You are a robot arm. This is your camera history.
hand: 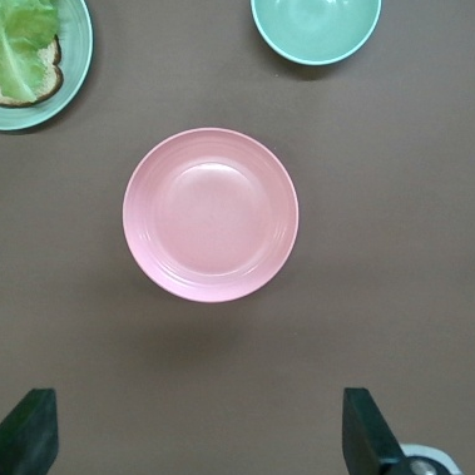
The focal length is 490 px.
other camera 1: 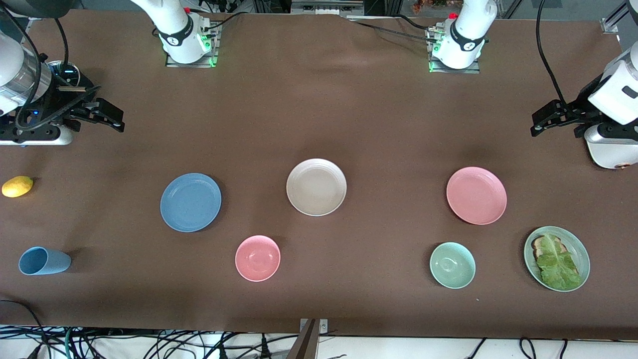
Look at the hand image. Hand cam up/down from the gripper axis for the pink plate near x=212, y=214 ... up
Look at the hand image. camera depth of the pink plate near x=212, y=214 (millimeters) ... 573
